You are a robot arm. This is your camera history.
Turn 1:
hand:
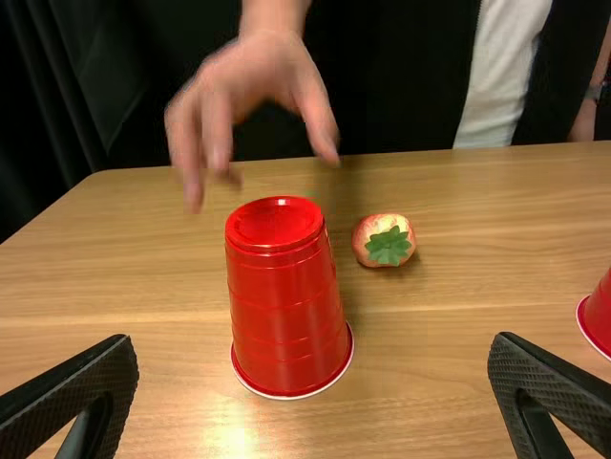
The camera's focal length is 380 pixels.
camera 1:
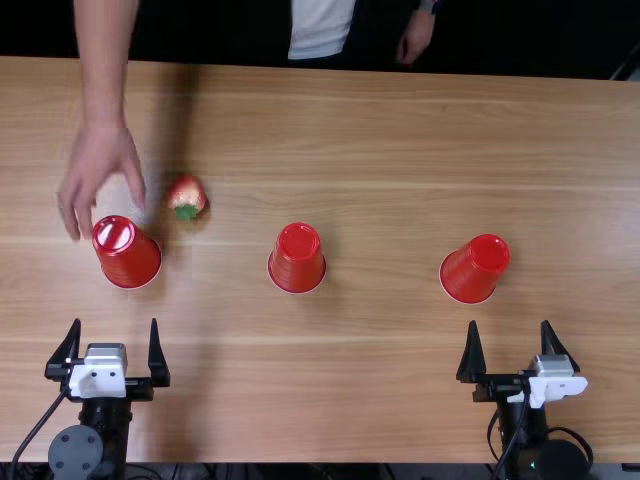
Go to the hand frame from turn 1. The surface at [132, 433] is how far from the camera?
about 9.4 in
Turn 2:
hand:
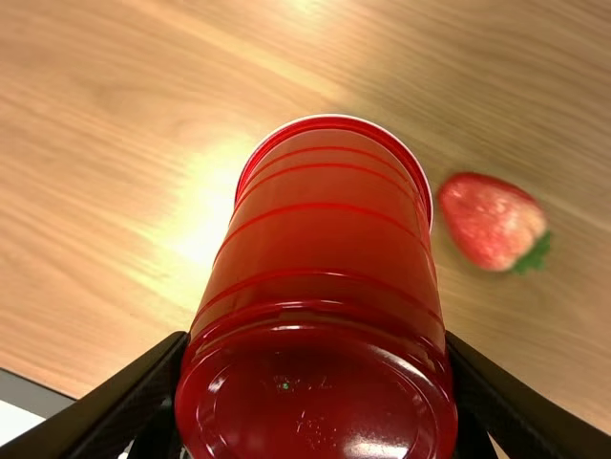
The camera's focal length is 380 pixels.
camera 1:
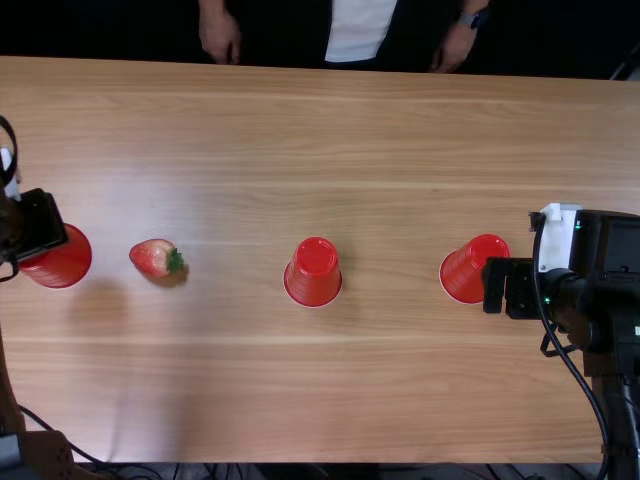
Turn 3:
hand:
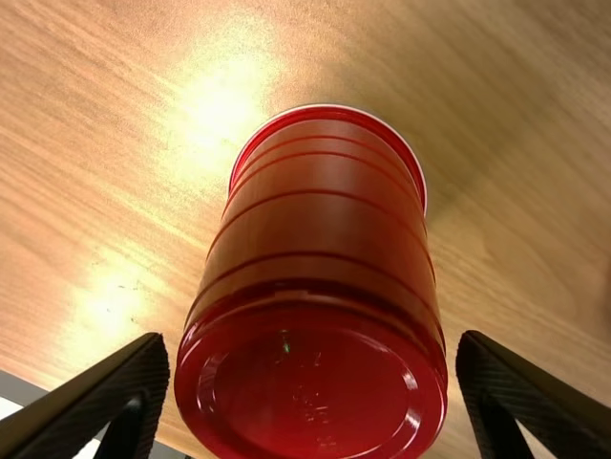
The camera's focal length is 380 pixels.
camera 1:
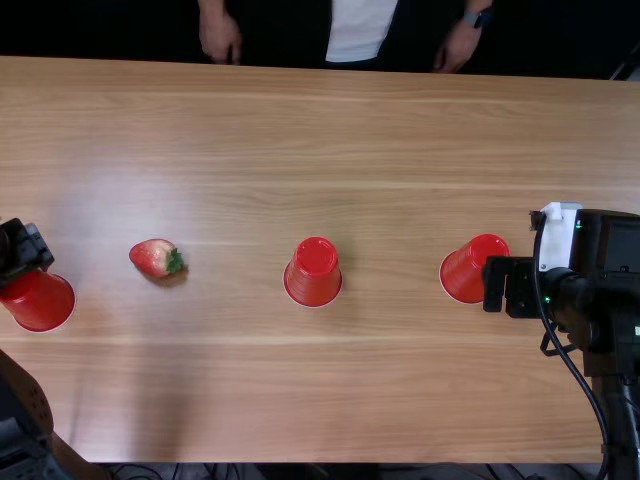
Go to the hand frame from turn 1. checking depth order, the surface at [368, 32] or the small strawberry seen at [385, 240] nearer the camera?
the small strawberry seen at [385, 240]
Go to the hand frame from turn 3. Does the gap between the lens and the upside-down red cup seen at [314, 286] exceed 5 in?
no
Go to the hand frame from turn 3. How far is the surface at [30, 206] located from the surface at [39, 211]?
about 0.2 in
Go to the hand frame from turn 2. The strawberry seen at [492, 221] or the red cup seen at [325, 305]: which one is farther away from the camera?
the strawberry
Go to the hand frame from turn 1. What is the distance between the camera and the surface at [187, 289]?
about 13.9 in
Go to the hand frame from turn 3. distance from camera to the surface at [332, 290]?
about 3.0 in
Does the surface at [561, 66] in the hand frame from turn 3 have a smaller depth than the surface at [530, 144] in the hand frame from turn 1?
yes
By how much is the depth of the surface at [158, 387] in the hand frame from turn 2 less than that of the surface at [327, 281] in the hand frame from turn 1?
6.5 in
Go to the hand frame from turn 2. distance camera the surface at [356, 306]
about 2.9 in
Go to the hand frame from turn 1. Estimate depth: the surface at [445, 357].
about 10.6 in
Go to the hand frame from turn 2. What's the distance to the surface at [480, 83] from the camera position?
about 10.4 in
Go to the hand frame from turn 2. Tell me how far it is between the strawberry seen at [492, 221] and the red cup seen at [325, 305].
about 8.3 in
